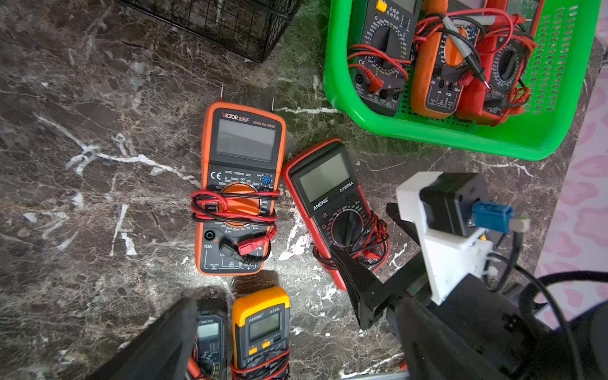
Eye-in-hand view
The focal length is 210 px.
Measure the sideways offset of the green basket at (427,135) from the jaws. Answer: Right by 131 mm.
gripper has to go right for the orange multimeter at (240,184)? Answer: No.
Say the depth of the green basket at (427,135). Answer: 213 mm.
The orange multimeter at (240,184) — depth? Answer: 216 mm.
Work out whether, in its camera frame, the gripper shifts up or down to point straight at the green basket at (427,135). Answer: Up.
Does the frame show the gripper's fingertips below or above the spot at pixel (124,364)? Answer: Above.
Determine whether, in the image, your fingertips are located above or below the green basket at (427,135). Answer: Below.
